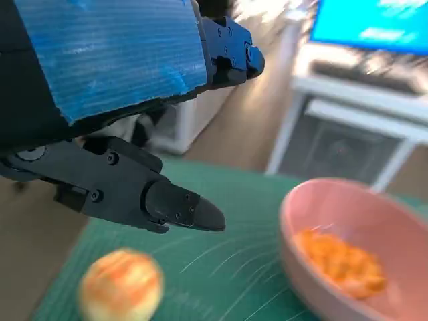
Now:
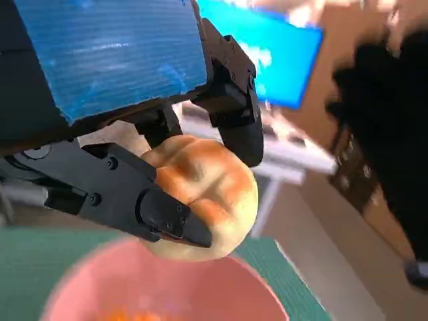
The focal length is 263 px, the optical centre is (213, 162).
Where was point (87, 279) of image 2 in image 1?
[291, 205]
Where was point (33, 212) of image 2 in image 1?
[170, 157]
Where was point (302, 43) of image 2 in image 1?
out of view
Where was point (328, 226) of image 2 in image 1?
out of view
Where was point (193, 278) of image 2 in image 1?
[357, 219]
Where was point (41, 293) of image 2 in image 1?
[238, 212]
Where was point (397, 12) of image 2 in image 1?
out of view
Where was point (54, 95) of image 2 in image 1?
on the gripper
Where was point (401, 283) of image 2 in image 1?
out of view
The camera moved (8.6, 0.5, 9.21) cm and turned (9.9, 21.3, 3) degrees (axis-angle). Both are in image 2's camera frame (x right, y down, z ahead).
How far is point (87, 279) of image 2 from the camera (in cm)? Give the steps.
Match in image 1: (291, 205)
Lens distortion: small
With the camera's turn undone = (291, 205) rotated by (-9.9, -21.3, -3) degrees = (195, 250)
Disparity in x = 195 - 87 = 108 px
Pixels from centre = 195 - 213 = -18 px
Depth = (focal length * move right - pixels from centre * move ahead) / disparity = (263 * 8.6 - (-18) * 9.21) / 108 = (2261.8 - (-165.78)) / 108 = 2427.58 / 108 = 22.5 cm
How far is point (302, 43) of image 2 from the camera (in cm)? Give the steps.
Match in image 1: out of view, so can't triangulate
Depth by eye: about 107.9 cm
